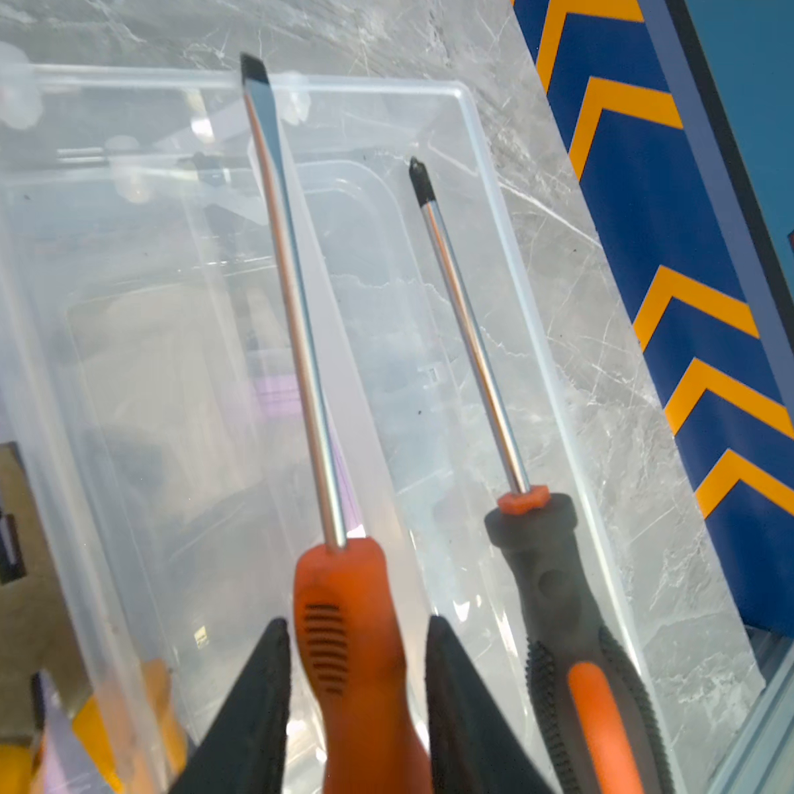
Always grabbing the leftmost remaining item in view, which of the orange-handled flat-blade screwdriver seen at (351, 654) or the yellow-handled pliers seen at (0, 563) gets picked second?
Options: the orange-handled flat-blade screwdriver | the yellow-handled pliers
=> the orange-handled flat-blade screwdriver
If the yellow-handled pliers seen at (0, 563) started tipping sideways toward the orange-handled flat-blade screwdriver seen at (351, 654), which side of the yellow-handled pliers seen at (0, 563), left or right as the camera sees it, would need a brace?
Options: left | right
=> right
